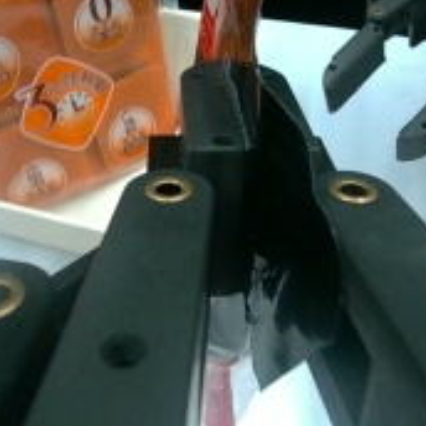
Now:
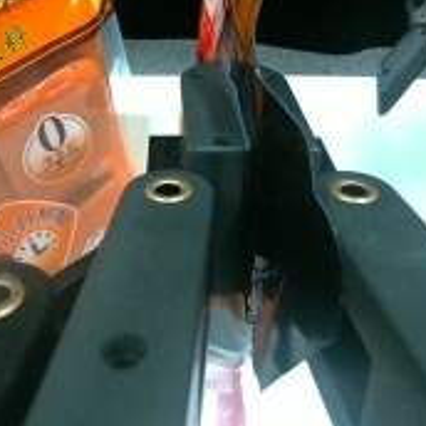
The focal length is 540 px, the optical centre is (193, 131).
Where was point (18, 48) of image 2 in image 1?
out of view
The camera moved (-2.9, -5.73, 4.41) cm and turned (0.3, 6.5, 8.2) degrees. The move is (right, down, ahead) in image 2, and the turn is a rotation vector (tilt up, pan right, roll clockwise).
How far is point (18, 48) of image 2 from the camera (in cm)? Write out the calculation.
In image 1: out of view, so can't triangulate
Depth by eye ≈ 22.1 cm
